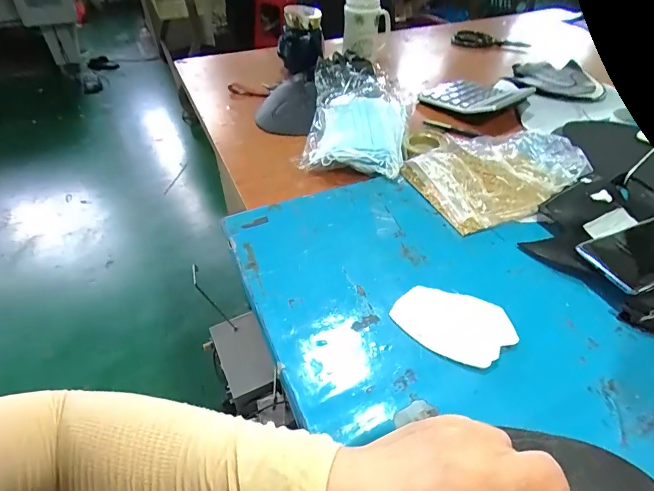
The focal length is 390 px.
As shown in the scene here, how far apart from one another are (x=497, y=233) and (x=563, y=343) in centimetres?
15.2

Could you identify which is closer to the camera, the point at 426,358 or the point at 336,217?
the point at 426,358

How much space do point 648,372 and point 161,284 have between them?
1321 millimetres

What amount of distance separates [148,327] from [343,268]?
3.936 ft

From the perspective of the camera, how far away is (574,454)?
0.266 metres

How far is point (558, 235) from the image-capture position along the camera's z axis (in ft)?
1.506

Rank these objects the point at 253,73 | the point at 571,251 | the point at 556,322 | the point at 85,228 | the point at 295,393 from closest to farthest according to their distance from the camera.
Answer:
the point at 295,393, the point at 556,322, the point at 571,251, the point at 253,73, the point at 85,228

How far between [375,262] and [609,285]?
0.770ft

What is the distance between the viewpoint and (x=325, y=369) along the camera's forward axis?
34.6cm

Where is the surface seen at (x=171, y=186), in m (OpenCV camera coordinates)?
(-0.829, -0.314, 2.108)

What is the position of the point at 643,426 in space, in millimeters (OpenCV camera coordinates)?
(248, 142, 309)

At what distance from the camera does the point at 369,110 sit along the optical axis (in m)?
0.609

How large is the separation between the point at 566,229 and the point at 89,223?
6.183 feet

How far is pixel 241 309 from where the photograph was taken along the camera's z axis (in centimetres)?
137.1

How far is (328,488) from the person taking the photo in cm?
21.0

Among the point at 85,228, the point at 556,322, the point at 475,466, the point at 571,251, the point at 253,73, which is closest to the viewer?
the point at 475,466

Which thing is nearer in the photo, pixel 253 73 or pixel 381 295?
pixel 381 295

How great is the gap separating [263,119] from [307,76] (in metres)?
0.144

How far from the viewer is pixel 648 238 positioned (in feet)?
1.451

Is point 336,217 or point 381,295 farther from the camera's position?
point 336,217

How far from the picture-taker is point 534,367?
34.4 cm

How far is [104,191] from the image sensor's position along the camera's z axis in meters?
2.033

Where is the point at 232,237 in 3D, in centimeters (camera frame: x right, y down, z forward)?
(-11.4, -1.0, 47.3)
